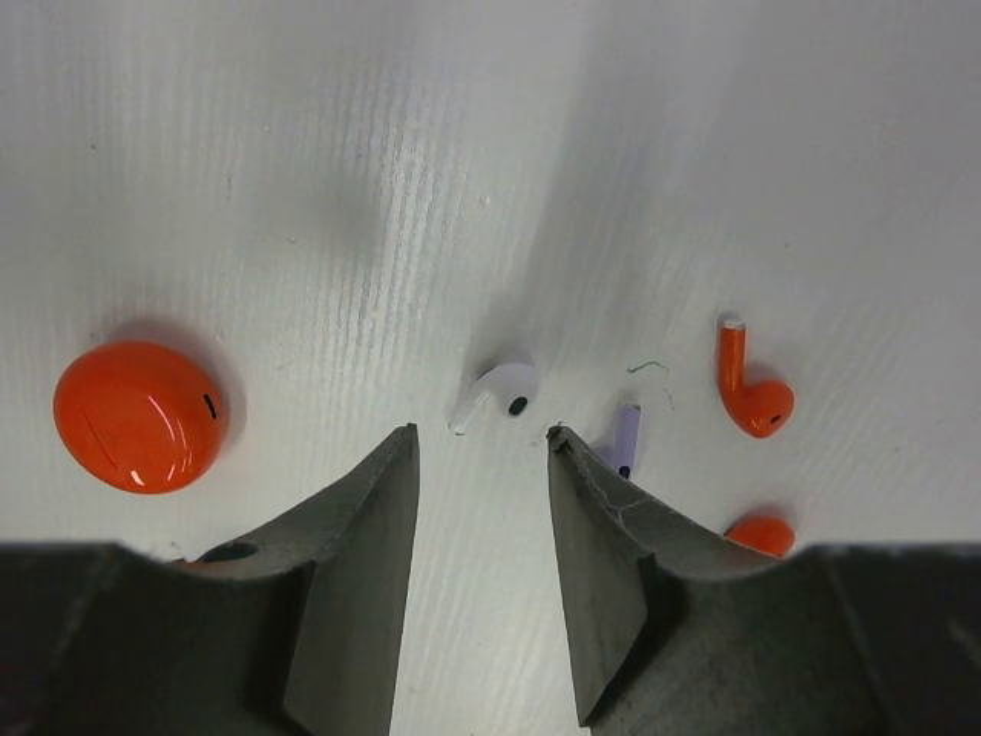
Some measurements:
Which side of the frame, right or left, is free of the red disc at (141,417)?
right
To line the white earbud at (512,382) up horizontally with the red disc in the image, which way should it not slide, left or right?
right
